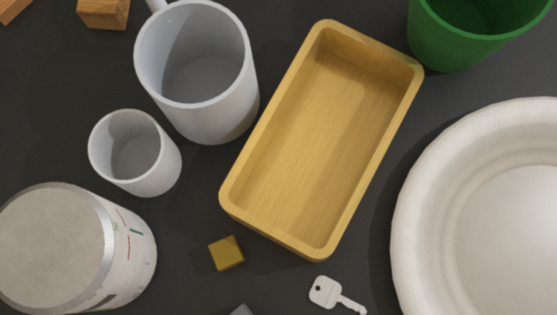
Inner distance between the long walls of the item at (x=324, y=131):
7 centimeters
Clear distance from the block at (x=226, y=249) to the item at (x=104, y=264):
4 centimeters
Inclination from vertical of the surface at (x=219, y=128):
0 deg
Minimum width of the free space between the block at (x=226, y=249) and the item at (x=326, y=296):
5 centimeters
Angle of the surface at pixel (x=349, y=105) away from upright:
90 deg
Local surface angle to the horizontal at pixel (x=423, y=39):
82 deg
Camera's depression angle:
77 deg
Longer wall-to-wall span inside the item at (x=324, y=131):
14 centimeters
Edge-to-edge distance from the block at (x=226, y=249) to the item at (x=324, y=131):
1 centimeter
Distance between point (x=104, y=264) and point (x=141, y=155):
14 centimeters
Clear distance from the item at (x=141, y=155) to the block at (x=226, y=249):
5 centimeters
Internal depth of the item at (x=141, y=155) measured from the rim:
6 centimeters
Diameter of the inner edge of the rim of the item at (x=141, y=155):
5 centimeters
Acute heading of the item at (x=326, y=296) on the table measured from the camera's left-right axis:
27 deg
